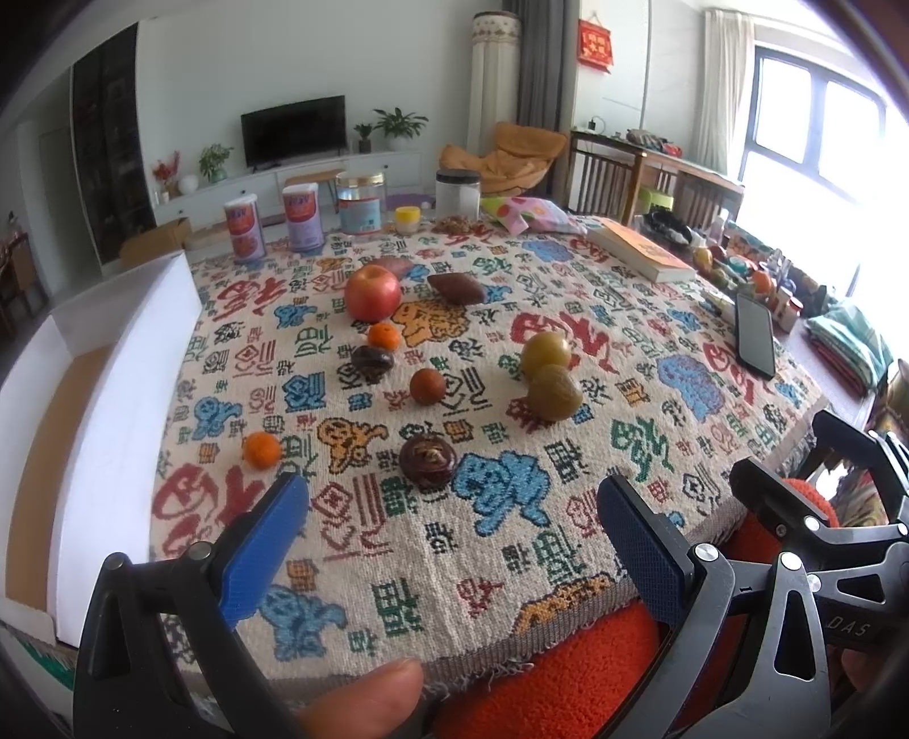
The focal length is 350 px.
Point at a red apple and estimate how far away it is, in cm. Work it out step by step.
Position in the image: (374, 291)
Endpoints: (353, 317), (390, 271)
Size in pixels = sqrt((390 - 353)**2 + (317 - 271)**2) = 59 px
Actual size ~ 6.7 cm
Distance from the camera = focal length * actual size / size in pixels = 350 * 6.7 / 59 = 39.7 cm
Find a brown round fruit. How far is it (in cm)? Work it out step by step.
Position in the image: (554, 396)
Endpoints: (534, 375), (572, 414)
Size in pixels = sqrt((572 - 534)**2 + (414 - 375)**2) = 54 px
Actual size ~ 4.5 cm
Distance from the camera = focal length * actual size / size in pixels = 350 * 4.5 / 54 = 29.2 cm
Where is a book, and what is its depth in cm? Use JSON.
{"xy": [626, 245], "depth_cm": 56.7}
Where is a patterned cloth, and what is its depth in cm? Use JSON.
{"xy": [471, 576], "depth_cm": 19.9}
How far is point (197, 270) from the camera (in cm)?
53.6
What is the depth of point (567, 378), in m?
0.275
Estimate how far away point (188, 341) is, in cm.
36.6
